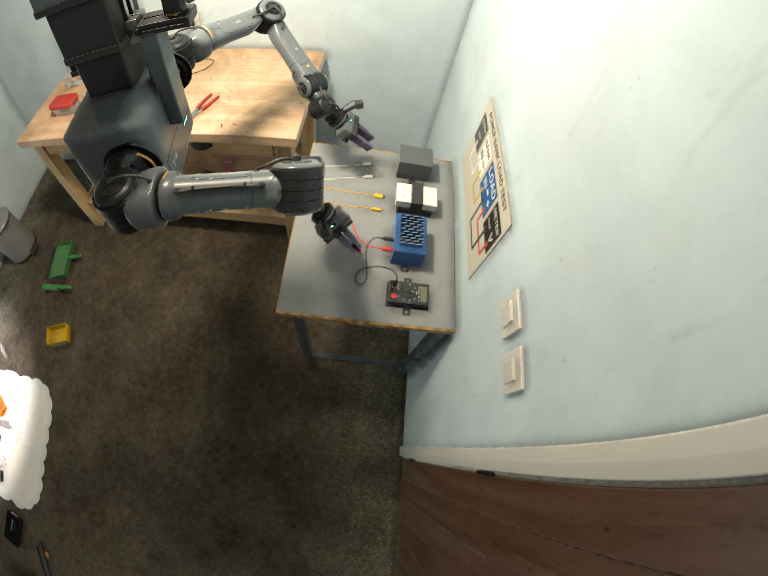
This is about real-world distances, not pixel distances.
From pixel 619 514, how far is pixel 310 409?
1579 mm

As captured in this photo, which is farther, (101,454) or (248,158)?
(248,158)

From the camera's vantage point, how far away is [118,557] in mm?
1259

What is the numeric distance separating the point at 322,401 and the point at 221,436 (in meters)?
0.537

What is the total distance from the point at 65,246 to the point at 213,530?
1.961m

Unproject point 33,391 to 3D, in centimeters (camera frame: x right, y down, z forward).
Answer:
(-205.6, 60.7, 149.1)

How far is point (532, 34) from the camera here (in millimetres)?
712

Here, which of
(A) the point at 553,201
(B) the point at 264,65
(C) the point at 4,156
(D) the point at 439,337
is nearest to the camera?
(A) the point at 553,201

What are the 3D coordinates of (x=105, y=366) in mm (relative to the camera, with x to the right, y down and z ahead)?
(-1516, 427, 1648)

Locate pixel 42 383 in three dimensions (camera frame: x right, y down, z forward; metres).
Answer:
(-1.987, 0.556, 1.524)

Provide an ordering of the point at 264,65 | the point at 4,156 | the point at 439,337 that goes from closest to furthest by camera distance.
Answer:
the point at 439,337
the point at 264,65
the point at 4,156

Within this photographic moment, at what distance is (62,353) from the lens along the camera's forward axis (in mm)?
1619

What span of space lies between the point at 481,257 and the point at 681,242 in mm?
663

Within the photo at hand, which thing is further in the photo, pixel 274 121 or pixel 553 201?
pixel 274 121

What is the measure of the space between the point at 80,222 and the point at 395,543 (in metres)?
2.698

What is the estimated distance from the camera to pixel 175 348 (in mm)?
1759

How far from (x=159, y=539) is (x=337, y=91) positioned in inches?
96.21

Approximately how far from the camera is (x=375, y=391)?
5.999 ft

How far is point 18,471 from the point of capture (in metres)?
1.282

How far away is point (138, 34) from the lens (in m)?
0.468

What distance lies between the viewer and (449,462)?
0.985 metres

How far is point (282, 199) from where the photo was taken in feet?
2.056
